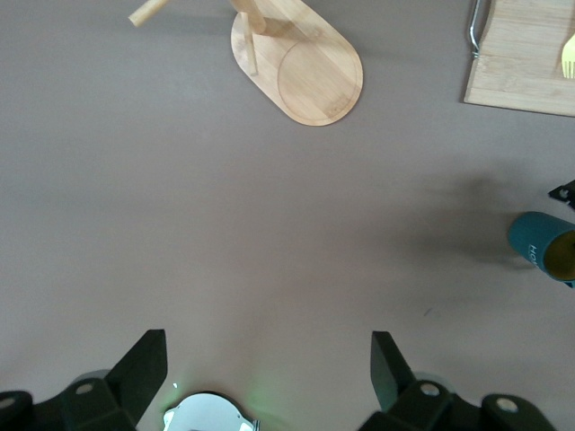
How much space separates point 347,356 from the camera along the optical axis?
2.167ft

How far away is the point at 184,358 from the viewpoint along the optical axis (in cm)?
68.8

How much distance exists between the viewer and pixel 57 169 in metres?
0.602

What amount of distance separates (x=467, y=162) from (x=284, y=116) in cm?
30.1

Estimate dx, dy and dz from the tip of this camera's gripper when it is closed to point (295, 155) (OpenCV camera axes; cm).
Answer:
(1.8, -16.6, 40.4)

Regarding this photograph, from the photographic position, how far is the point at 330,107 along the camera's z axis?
21.04 inches

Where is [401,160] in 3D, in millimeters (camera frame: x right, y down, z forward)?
(178, -95, 558)

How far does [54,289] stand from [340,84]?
64.7 cm

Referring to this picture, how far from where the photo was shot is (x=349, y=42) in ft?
1.672

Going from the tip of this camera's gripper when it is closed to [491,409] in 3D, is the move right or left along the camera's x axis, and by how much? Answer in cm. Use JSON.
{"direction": "right", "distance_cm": 6.5}

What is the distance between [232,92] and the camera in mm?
549

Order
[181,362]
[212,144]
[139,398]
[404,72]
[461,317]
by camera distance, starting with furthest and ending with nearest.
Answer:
[181,362] → [461,317] → [212,144] → [404,72] → [139,398]

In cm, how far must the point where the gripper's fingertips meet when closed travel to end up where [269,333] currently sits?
51.9

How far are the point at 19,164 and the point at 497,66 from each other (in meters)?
0.790

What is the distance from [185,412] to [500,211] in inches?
27.26

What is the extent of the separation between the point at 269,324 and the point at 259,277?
0.097 metres

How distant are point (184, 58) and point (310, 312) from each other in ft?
1.568

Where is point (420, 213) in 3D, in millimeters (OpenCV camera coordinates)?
(217, -10, 579)

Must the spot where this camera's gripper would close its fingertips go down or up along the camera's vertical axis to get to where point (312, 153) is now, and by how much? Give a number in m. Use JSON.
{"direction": "up", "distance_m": 0.168}

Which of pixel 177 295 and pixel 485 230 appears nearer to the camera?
pixel 485 230

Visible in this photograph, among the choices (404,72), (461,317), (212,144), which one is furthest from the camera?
(461,317)

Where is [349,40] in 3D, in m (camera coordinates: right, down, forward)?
(0.089, -0.267, 0.516)

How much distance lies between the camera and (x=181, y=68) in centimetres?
54.4

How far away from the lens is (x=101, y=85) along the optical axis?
559 millimetres

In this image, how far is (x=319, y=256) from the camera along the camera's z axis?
611 mm

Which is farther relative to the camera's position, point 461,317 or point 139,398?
point 461,317
